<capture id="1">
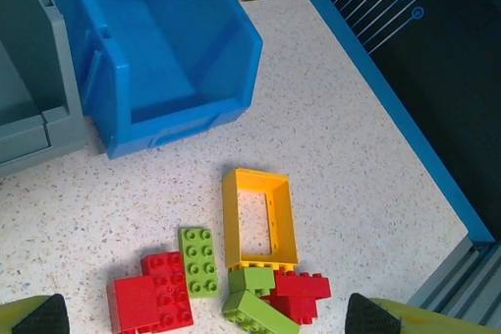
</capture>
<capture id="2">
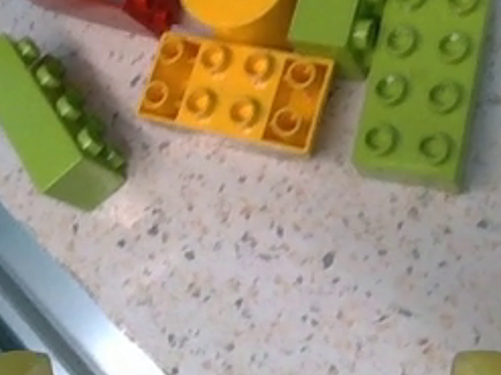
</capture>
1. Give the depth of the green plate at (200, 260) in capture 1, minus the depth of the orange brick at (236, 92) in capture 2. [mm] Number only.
94
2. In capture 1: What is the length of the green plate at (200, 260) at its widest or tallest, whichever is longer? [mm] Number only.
65
